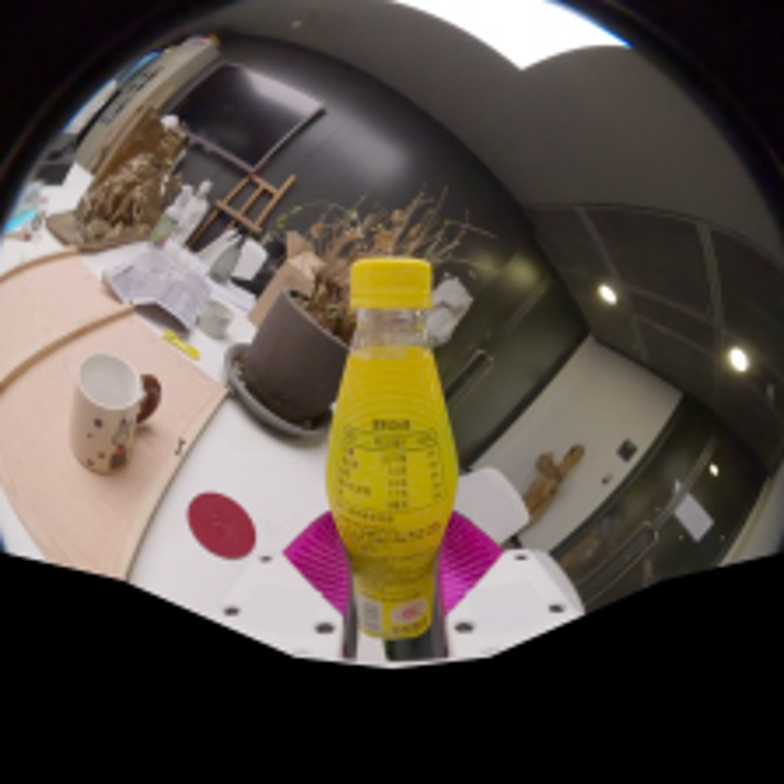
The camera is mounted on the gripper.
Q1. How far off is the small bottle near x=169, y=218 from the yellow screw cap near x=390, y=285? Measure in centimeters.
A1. The distance from the yellow screw cap near x=390, y=285 to the small bottle near x=169, y=218 is 98.0 centimeters.

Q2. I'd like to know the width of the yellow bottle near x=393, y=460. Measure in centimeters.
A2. Measured across, the yellow bottle near x=393, y=460 comes to 4.4 centimeters.

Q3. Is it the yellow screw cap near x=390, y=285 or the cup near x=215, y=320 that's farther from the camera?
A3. Ranking the yellow screw cap near x=390, y=285 and the cup near x=215, y=320 by depth, the farther comes out as the cup.

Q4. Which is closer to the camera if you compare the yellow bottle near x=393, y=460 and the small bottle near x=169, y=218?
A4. When the yellow bottle near x=393, y=460 and the small bottle near x=169, y=218 are compared by distance to the camera, the closer is the yellow bottle.

